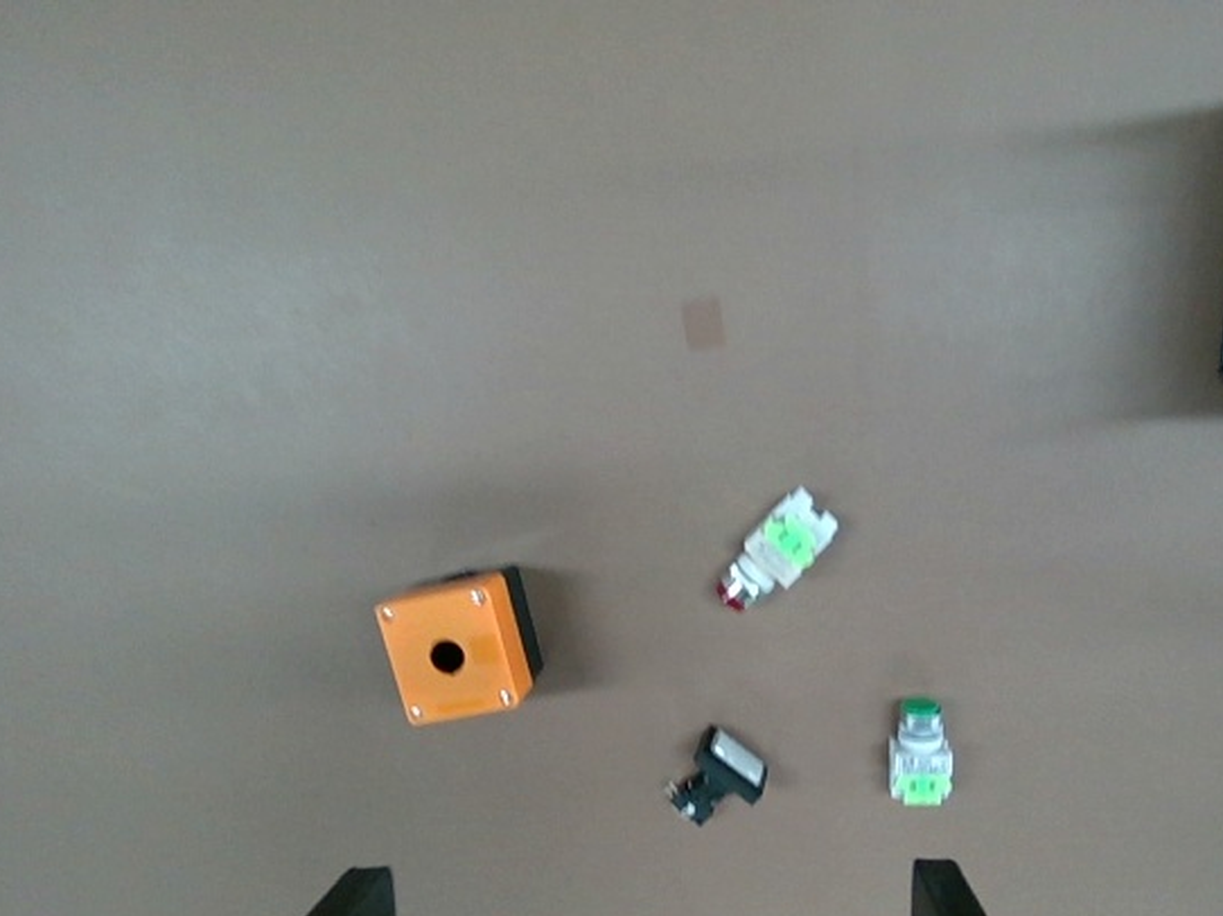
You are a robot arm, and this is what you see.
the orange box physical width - 3.5 in
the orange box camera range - 20.6 in
